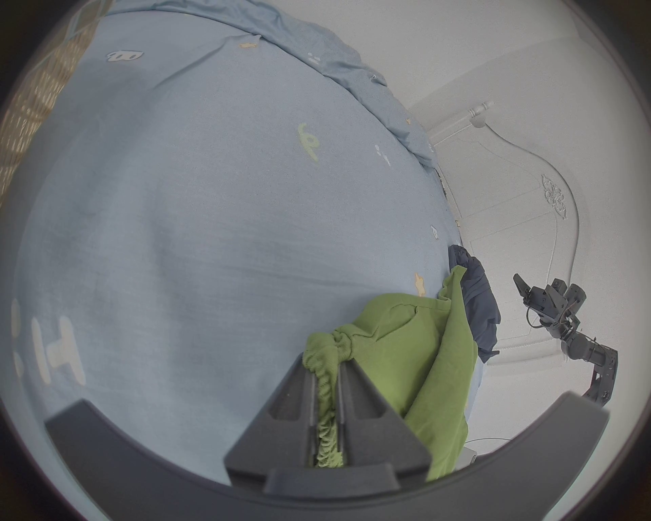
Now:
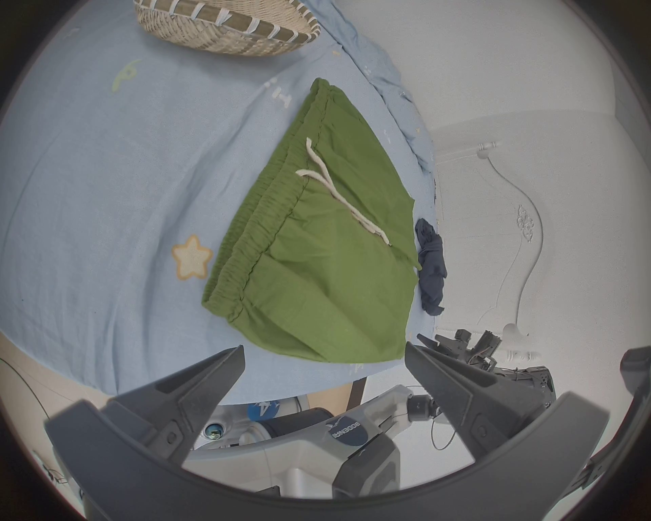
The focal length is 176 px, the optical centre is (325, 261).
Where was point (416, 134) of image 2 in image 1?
[409, 127]
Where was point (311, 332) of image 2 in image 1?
out of view
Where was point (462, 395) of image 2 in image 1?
on the gripper
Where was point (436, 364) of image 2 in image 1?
on the gripper
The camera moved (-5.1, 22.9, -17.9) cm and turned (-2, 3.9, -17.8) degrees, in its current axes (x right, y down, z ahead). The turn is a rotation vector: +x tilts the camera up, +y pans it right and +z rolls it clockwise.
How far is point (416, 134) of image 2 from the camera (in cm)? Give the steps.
In image 1: (409, 127)
Lens distortion: too large to triangulate
Depth ≈ 64.9 cm
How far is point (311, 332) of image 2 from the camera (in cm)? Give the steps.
In image 1: out of view, so can't triangulate
Depth ≈ 18.3 cm
